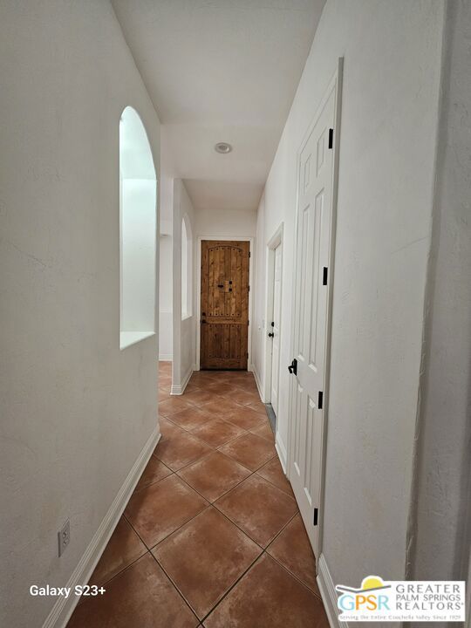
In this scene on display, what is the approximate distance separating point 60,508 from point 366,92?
196 cm

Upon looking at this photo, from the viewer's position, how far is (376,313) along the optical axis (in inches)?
33.2

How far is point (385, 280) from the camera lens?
0.80 meters

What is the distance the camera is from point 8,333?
0.82 metres

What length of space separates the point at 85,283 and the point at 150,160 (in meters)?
1.47

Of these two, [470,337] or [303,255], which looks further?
[303,255]

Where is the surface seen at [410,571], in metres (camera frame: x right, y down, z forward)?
(0.43, 0.64, 0.65)

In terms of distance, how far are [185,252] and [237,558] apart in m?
4.08

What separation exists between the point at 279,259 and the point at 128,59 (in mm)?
1993

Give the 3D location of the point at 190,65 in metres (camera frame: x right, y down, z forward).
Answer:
(-0.31, -1.73, 1.83)

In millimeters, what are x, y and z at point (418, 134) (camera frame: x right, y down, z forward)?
(452, -444, 651)

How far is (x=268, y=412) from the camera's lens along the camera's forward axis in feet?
10.4

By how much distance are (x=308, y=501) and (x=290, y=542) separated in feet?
0.78

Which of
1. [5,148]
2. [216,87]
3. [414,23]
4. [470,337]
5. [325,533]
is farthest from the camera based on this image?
[216,87]

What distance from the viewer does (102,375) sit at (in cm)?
144

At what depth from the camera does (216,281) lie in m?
4.89

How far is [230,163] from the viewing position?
3.20 meters

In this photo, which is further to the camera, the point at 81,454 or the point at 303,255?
the point at 303,255

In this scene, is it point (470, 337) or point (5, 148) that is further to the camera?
point (5, 148)

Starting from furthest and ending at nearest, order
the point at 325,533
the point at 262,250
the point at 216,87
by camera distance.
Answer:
the point at 262,250, the point at 216,87, the point at 325,533

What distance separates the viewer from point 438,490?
2.01 feet

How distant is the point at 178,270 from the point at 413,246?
3.29 metres

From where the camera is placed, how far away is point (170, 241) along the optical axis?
5.96 m
